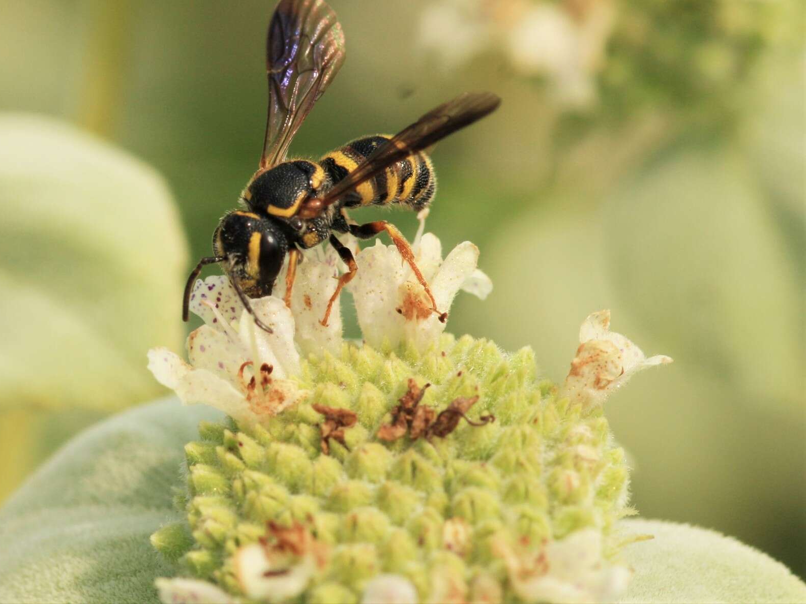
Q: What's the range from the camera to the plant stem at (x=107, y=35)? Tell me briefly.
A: The camera is 3.7 inches from the plant stem at (x=107, y=35).
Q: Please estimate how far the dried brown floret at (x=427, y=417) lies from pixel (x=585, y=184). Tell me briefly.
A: I get 2.6 inches.
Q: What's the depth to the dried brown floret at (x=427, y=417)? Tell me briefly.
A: The depth is 2.0 inches.
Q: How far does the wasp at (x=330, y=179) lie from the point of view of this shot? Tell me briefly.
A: I'd estimate 2.4 inches.
